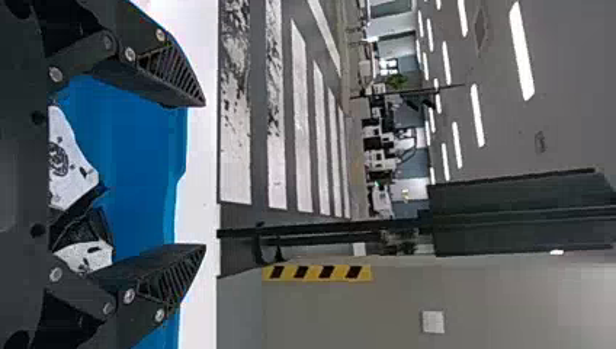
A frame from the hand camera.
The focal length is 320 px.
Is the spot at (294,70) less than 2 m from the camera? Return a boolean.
false
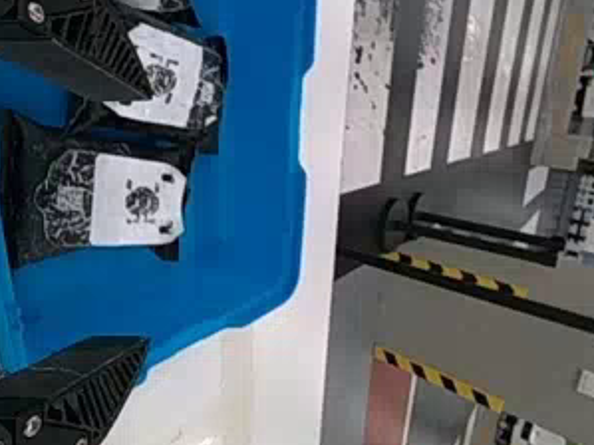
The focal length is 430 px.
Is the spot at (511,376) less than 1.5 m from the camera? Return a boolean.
false
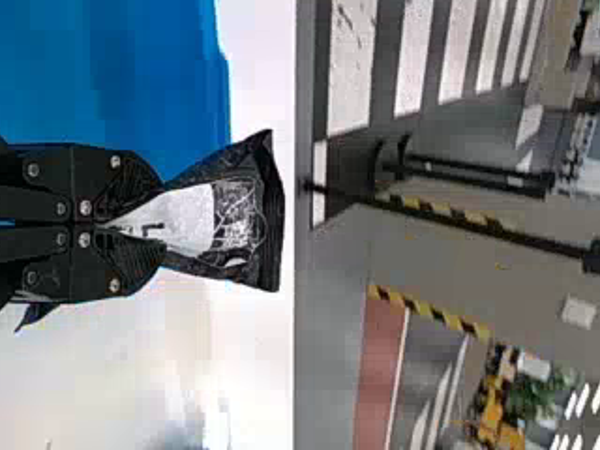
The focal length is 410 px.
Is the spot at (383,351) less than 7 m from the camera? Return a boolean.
true
